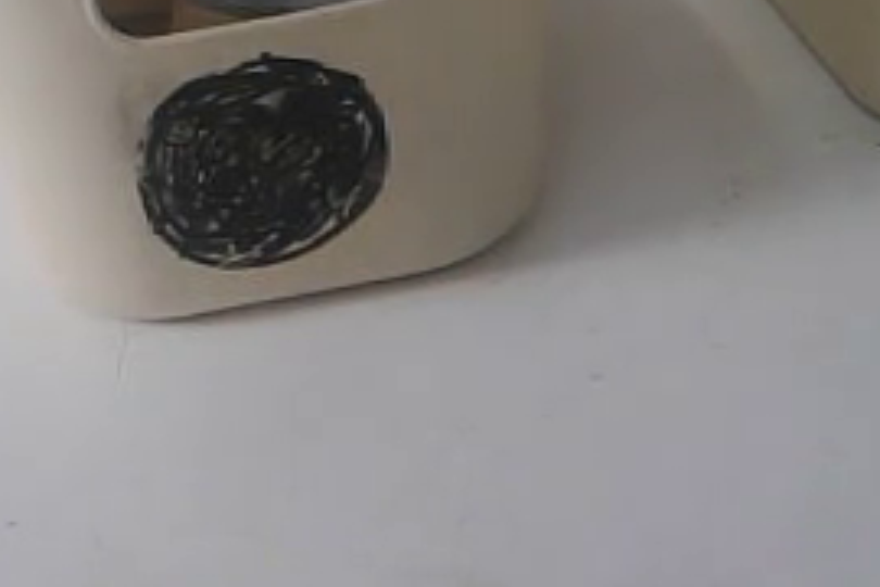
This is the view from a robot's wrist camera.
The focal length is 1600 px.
Width across the scribbled circle, please. (Unit: millimeters) A rough figure will do.
Answer: 68
What distance is the scribbled circle from the camera at? (Unit: millimeters) A rough figure will do.
Answer: 433
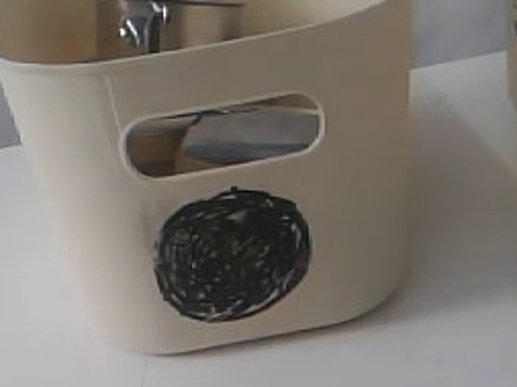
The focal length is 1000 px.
What distance is the scribbled circle from the camera at? (Unit: millimeters) A rough figure will do.
Answer: 433
